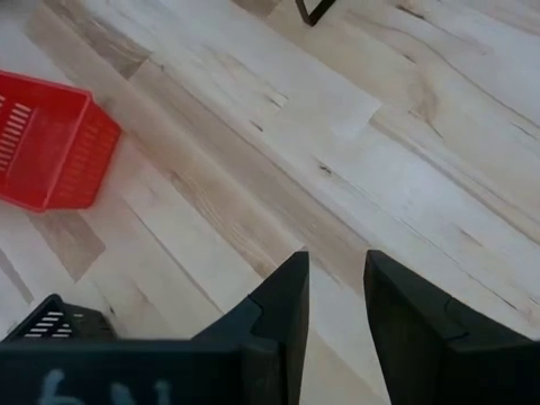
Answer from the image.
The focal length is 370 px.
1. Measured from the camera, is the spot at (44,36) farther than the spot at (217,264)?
Yes
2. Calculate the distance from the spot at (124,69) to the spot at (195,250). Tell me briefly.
221 mm or so.
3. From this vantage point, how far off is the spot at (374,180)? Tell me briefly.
Roughly 286 mm from the viewpoint.
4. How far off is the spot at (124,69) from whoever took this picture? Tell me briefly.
Looks like 407 mm.
